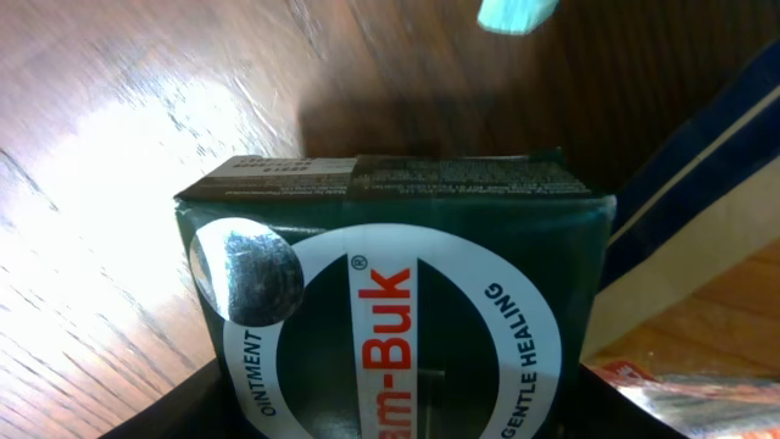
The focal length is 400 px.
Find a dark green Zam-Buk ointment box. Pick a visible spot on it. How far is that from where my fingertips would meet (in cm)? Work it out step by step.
Where the fingertips would meet: at (388, 360), depth ≈ 9.5 cm
Dark green Zam-Buk ointment box: at (396, 272), depth ≈ 6.3 cm
Ahead = object depth - fingertip depth = 6.3 - 9.5 = -3.2 cm
Right of the fingertips ≈ 0.2 cm
Down from the fingertips ≈ -2.6 cm
Total distance = √(ahead² + right² + down²) = √((-3.2)² + 0.2² + (-2.6)²) = 4.1 cm
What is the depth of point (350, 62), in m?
0.086
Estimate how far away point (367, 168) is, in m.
0.074
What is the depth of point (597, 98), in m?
0.091
